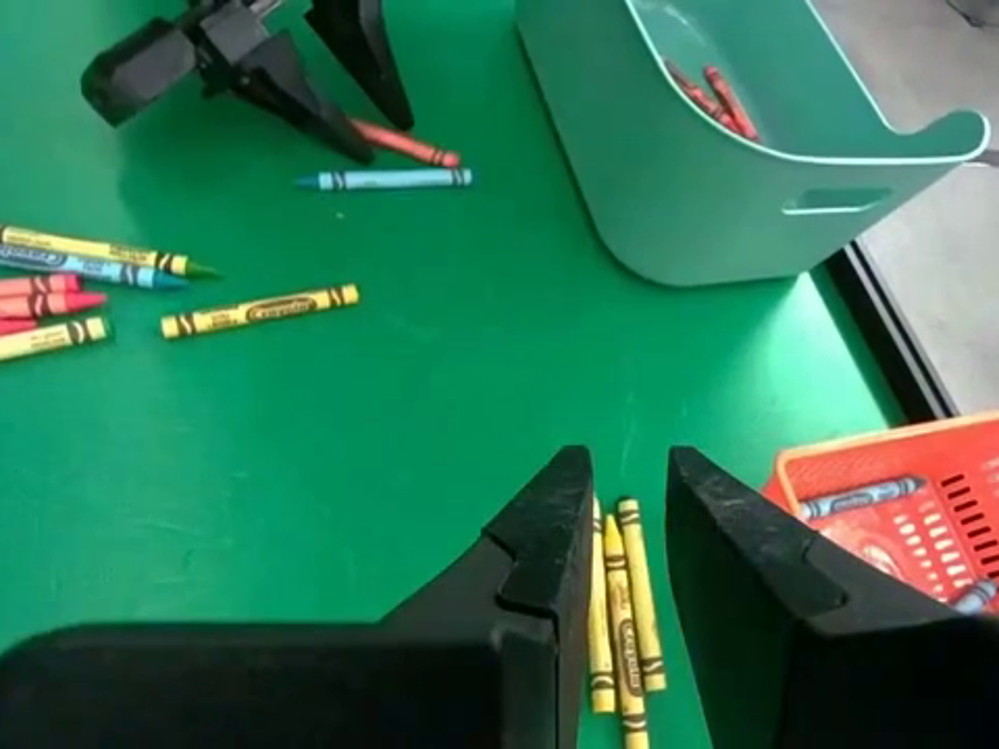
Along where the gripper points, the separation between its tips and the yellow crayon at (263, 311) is 182 millimeters.
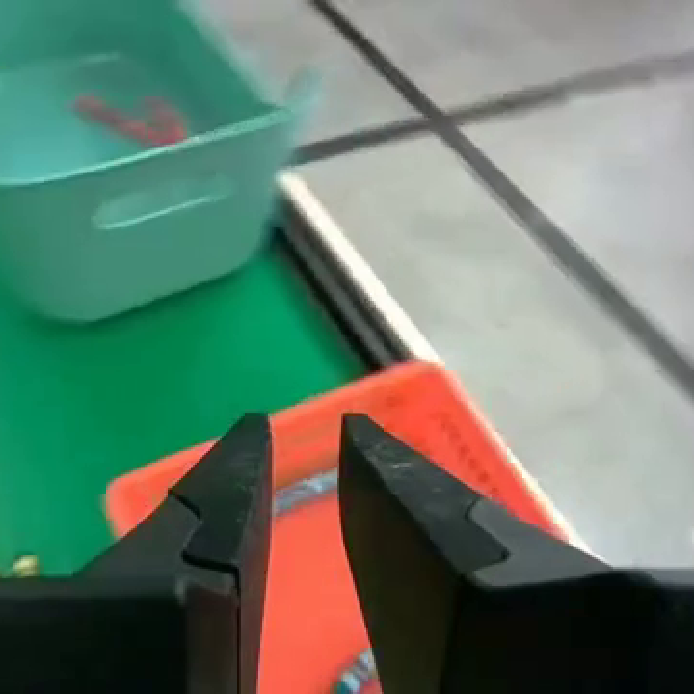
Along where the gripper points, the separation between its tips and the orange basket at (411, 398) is 159 millimeters.
